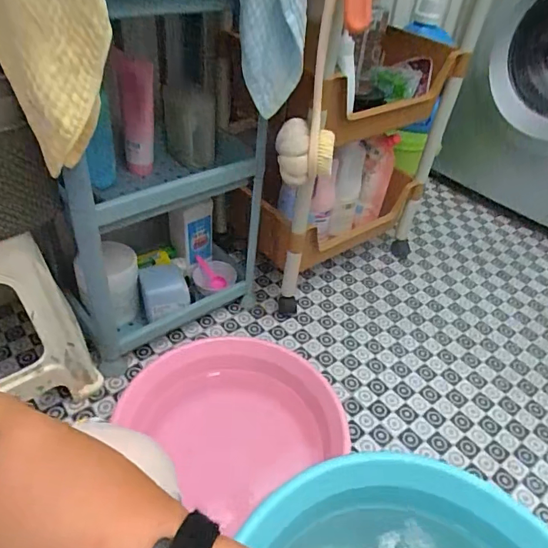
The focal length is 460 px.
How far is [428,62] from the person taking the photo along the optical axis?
1.037 m

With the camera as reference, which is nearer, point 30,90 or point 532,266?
point 30,90

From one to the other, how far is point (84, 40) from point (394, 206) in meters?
0.817

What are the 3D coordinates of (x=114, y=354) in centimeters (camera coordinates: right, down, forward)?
(-29.6, 15.0, 85.2)

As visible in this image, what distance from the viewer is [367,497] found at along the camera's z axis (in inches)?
18.45

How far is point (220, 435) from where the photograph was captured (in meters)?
0.812

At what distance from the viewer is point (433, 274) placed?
4.053ft

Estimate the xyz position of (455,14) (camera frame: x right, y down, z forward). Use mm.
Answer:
(590, -841, 1485)

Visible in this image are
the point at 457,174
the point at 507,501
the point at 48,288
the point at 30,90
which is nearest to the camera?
the point at 507,501

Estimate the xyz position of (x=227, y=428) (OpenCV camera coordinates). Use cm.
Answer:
(-8.2, 27.5, 81.4)

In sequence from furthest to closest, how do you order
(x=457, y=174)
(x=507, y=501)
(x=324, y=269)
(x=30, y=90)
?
(x=457, y=174)
(x=324, y=269)
(x=30, y=90)
(x=507, y=501)

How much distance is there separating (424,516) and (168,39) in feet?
2.553

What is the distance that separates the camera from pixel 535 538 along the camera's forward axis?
409 mm

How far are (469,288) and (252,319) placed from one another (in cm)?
60.4

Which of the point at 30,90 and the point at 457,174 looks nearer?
the point at 30,90

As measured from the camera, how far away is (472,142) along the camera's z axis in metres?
1.389

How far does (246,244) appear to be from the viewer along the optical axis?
113.0cm

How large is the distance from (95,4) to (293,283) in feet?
2.159

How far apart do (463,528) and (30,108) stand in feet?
2.057

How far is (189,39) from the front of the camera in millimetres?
745

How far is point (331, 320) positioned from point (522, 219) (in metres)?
0.821

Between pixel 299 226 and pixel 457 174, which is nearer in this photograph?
pixel 299 226

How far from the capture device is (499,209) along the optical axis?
4.916 feet
